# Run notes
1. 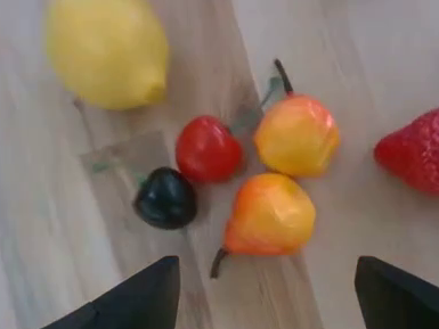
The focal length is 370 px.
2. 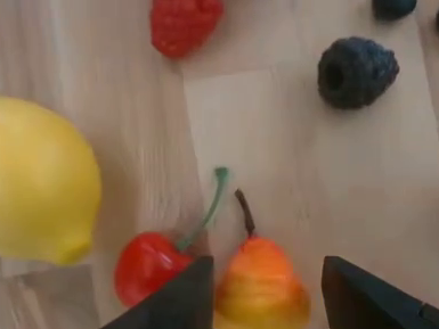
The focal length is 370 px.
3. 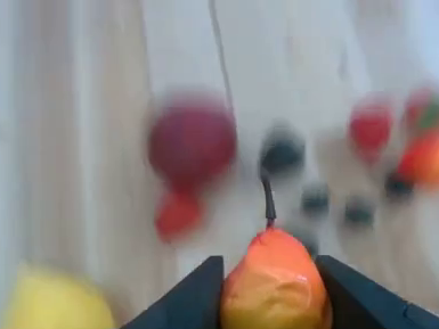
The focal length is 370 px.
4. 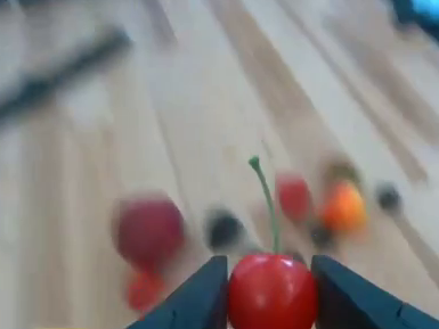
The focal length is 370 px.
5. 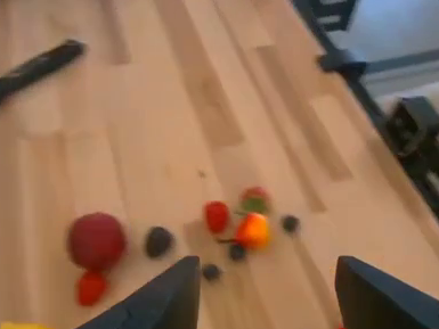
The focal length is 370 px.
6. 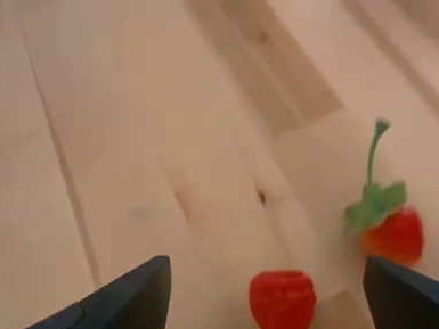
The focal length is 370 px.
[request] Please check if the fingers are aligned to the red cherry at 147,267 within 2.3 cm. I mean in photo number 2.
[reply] nope
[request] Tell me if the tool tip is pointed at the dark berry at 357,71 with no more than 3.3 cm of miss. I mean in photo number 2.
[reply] nope
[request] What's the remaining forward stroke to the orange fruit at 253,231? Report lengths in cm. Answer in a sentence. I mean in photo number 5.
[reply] The orange fruit at 253,231 lies ahead of the gripper tips, along the gripper axis, by 18.5 cm.
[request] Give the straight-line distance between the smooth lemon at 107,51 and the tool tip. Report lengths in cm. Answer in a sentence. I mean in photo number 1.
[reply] The separation between the fingertips and the smooth lemon at 107,51 measures 9.3 cm.
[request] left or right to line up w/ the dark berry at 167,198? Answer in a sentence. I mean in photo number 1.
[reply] Compared with the jaws, the dark berry at 167,198 is off to the left.
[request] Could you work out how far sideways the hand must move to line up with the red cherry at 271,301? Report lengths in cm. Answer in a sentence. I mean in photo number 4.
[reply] The left-right offset of the red cherry at 271,301 with respect to the end effector is 0.3 cm to the left.
